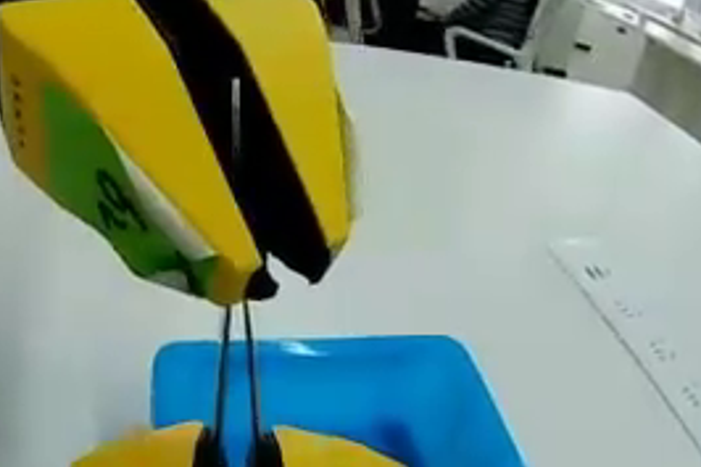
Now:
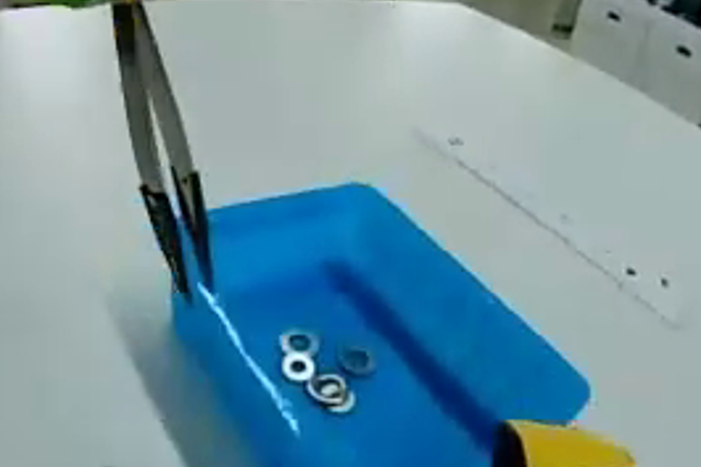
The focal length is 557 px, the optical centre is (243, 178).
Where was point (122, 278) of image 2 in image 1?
[132, 382]
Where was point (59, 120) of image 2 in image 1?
hidden
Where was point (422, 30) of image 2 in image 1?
[589, 122]
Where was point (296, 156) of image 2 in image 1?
[400, 263]
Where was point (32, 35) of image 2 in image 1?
hidden
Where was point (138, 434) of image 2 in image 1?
out of view
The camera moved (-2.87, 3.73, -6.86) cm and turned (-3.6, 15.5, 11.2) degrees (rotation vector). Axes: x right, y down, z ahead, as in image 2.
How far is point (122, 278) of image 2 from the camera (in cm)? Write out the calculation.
In image 1: (132, 382)
Lens distortion: too large to triangulate
Estimated depth ≈ 28.6 cm
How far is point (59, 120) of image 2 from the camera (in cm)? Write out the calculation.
In image 1: hidden, so can't triangulate
Estimated depth ≈ 42.8 cm
